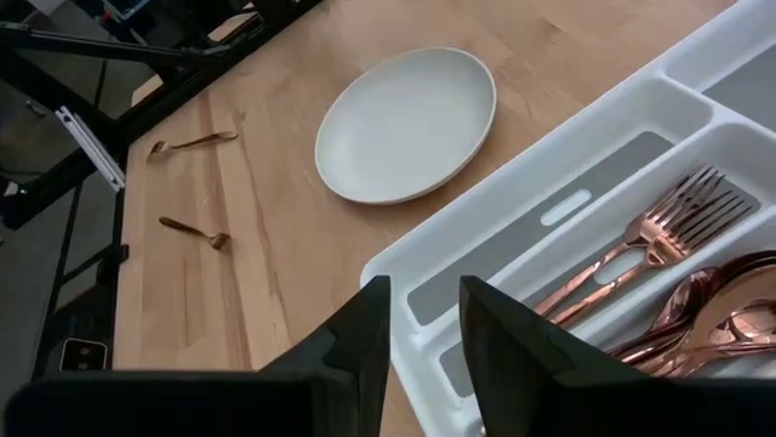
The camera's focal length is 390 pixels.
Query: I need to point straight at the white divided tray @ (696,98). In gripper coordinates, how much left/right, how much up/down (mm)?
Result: right: 191, up: 42
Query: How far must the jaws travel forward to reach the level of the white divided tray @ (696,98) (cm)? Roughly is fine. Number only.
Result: 17
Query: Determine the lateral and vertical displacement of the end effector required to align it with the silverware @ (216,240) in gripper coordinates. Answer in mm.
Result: left: 213, down: 125
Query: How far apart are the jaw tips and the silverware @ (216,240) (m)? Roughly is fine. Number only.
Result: 0.40
